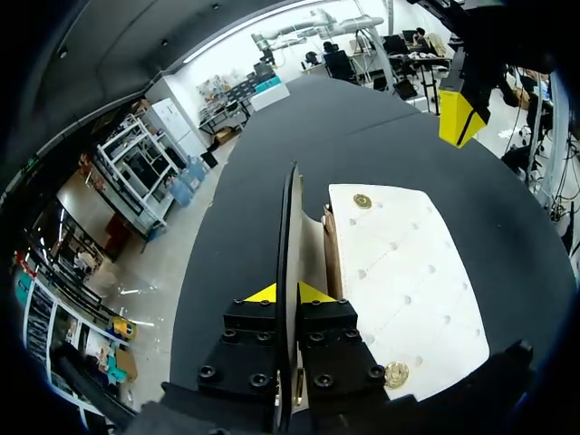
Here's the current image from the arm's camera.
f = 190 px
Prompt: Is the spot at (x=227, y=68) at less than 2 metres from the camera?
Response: No

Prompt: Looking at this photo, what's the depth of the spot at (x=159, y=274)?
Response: 202.8 centimetres

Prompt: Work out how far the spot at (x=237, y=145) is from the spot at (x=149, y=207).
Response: 271.6 centimetres

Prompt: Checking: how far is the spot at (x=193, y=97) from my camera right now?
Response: 452.3 centimetres

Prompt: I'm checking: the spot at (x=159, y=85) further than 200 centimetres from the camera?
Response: Yes

